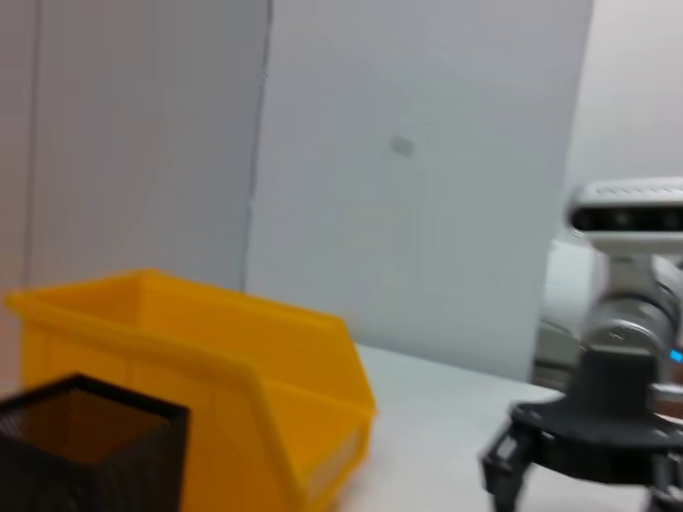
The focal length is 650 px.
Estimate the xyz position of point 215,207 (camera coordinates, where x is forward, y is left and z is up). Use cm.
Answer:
(80.9, 14.9, 6.5)

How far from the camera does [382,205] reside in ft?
2.828

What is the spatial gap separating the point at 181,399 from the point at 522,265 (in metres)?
0.557

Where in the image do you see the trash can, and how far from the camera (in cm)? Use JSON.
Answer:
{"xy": [215, 373], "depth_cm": 36.8}

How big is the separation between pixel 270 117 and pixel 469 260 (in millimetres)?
329

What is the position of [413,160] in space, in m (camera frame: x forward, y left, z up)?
(0.844, -0.103, 0.129)

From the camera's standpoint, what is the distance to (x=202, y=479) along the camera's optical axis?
1.257ft

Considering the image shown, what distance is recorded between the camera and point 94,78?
56.7cm

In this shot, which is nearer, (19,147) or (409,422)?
(19,147)

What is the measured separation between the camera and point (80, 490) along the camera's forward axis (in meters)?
0.255

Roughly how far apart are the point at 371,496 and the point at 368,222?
0.452 meters

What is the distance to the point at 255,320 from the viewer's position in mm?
501

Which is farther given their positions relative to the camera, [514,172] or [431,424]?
[514,172]

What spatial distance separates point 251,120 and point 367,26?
0.193m

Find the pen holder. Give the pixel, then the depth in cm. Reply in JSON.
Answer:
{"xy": [86, 449], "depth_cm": 33.6}

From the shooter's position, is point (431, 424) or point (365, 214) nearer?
point (431, 424)

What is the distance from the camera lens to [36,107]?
1.676 feet

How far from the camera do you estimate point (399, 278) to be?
86.8cm

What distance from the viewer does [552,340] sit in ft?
8.010
